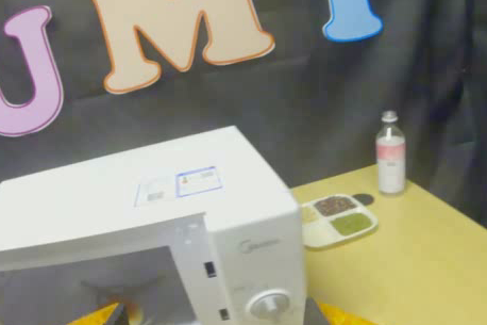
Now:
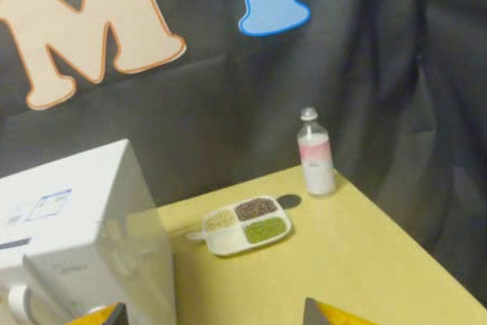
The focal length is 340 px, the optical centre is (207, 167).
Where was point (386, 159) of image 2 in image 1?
[432, 166]
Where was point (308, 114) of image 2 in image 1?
[389, 116]
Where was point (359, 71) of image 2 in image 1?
[418, 83]
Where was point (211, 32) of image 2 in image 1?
[293, 34]
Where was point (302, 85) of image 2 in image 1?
[371, 91]
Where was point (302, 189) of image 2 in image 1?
[374, 188]
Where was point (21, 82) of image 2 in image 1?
[101, 63]
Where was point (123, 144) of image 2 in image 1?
[233, 130]
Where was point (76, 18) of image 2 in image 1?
[169, 3]
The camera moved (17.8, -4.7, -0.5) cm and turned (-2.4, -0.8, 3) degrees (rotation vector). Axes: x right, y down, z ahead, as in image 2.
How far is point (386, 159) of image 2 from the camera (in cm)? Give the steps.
Same point in image 1: (432, 166)
Lens distortion: too large to triangulate
Depth ≈ 82.3 cm
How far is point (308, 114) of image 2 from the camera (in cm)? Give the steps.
Same point in image 1: (389, 116)
Lens distortion: too large to triangulate
Depth ≈ 60.4 cm
